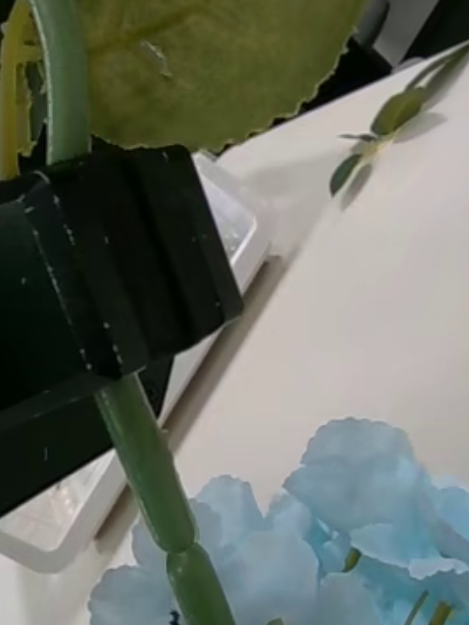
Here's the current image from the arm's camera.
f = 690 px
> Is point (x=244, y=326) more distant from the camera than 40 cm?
Yep
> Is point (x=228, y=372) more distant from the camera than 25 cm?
Yep
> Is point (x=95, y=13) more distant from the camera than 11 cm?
Nope
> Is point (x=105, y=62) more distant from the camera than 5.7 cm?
Yep
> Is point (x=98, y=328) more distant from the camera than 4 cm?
Yep
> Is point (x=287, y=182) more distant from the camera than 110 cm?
Nope
